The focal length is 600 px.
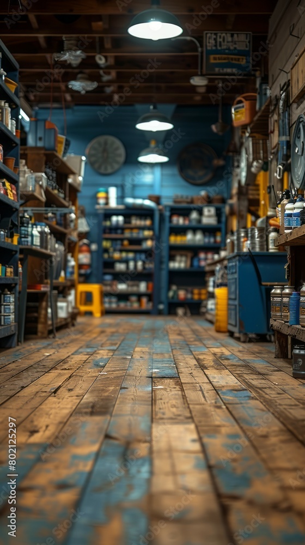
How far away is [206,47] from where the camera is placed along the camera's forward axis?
24.0 ft

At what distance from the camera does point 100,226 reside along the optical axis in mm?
12875

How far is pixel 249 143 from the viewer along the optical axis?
7703mm

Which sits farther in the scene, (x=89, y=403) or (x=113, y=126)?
(x=113, y=126)

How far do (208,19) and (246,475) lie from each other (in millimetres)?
7318

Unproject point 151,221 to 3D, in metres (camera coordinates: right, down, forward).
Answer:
(-0.02, -1.13, 13.29)

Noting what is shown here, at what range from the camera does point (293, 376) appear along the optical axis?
3883 mm

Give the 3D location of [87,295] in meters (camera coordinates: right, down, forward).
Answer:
(-1.46, 0.51, 13.41)

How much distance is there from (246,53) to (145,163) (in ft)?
20.4

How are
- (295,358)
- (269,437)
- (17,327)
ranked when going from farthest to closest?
(17,327) → (295,358) → (269,437)

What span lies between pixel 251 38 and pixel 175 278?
6686 mm

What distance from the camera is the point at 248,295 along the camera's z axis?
6445 millimetres

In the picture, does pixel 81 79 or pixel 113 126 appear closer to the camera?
pixel 81 79

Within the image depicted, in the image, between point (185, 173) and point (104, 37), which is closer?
point (104, 37)

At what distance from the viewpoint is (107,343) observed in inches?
249

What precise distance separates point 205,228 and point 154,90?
3.68 meters

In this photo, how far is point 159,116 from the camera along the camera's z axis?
9250 mm

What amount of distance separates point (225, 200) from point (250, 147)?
542 centimetres

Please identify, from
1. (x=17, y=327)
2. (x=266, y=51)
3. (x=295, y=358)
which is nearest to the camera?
(x=295, y=358)

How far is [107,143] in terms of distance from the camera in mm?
13469

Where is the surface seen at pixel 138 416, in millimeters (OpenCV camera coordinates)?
(-65, 650, 2697)

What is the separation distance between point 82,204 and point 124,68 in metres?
4.11

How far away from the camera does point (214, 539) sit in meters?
1.43
